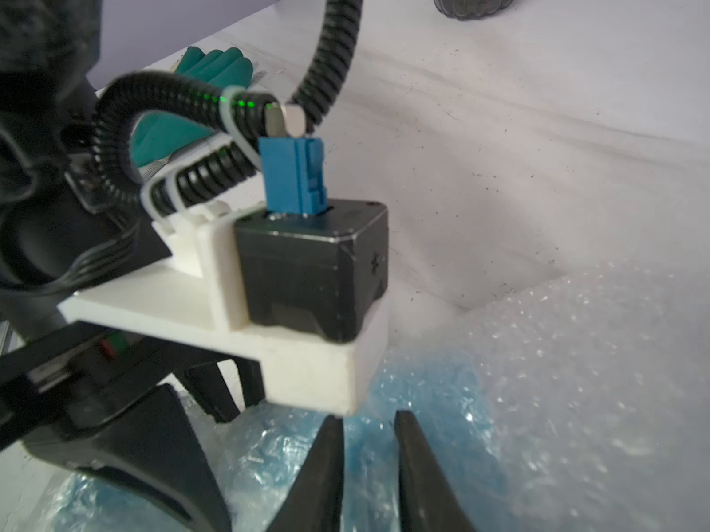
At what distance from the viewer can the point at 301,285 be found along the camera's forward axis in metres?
0.069

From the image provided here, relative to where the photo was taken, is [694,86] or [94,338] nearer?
[94,338]

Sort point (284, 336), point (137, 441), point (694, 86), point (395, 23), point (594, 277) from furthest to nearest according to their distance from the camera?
point (395, 23) → point (694, 86) → point (594, 277) → point (137, 441) → point (284, 336)

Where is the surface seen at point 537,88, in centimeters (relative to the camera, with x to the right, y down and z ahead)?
(16.5, -15.0, 26.2)

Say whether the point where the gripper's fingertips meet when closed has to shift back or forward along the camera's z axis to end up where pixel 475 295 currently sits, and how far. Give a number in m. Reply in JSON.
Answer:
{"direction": "forward", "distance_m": 0.099}

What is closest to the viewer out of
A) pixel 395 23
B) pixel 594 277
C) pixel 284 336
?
pixel 284 336

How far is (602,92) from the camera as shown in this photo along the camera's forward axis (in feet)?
0.798

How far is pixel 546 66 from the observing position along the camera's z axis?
0.271m

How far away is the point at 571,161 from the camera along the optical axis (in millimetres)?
222

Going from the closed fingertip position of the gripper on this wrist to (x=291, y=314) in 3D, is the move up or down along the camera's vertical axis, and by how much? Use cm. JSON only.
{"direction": "up", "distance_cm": 3.8}

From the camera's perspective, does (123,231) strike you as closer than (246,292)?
No

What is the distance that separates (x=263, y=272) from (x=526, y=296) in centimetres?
17.6

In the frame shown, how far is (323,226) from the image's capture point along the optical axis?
0.068m

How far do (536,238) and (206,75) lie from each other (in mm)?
392

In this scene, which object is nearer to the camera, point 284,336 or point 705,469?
point 284,336

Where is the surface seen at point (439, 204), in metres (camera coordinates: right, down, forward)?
(0.067, -0.046, 0.232)

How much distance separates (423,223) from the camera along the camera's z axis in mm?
228

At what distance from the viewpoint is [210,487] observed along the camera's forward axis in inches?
4.62

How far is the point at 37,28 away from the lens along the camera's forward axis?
0.224 ft

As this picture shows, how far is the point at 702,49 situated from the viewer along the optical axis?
0.238 metres

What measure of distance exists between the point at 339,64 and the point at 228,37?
1.605ft

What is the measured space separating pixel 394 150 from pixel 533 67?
0.508 ft

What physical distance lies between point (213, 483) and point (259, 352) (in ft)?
0.257

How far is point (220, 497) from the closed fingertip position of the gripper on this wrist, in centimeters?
7.4

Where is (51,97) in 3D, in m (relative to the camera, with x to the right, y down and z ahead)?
(-0.086, -0.045, 0.087)

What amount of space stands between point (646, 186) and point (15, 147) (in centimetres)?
31.9

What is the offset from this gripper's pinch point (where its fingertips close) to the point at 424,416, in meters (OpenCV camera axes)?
(0.026, 0.010, 0.030)
